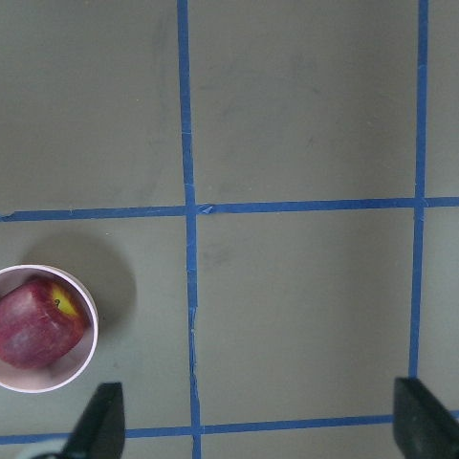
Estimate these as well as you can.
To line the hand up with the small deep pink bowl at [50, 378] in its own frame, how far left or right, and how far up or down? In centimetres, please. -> Left: 17.6 cm / down: 10.6 cm.
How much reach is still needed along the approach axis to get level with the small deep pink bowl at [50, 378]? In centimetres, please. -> ~24.3 cm.
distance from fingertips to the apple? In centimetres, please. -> ~27.8 cm.
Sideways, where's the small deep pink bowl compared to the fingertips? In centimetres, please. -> Left: 17.6 cm.
